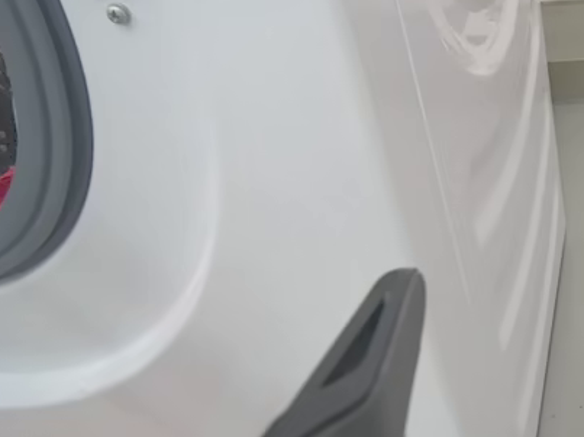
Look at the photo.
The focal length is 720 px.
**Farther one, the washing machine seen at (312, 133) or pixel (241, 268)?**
pixel (241, 268)

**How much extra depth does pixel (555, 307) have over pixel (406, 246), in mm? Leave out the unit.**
388

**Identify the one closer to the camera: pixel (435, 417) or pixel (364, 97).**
pixel (364, 97)

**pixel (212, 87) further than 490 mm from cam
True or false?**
False

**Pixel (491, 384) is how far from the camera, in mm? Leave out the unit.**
431

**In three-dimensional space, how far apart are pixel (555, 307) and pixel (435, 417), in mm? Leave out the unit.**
380

